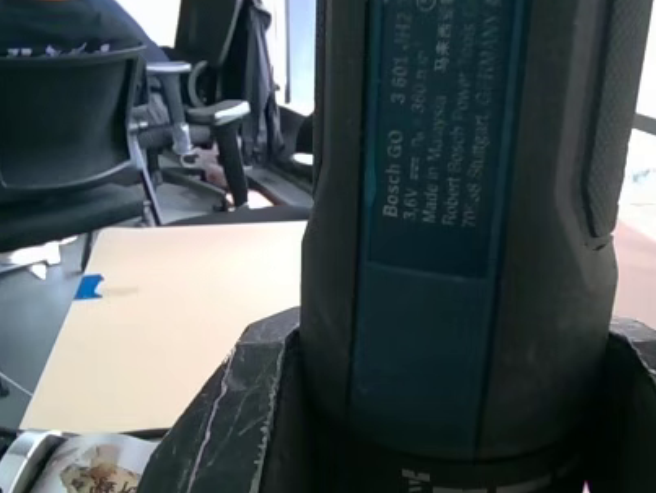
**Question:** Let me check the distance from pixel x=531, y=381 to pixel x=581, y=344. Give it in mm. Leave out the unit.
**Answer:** 7

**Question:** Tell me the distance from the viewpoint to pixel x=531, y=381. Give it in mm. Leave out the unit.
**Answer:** 65

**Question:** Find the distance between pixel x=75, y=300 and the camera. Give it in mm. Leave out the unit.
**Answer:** 519

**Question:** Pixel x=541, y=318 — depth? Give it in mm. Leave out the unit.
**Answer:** 63

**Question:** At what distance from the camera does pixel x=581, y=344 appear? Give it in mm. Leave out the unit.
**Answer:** 66

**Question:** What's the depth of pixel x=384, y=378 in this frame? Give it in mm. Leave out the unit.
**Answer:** 69

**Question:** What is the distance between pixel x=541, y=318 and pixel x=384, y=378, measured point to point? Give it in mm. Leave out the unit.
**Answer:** 18

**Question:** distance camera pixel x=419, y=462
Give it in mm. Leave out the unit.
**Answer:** 70

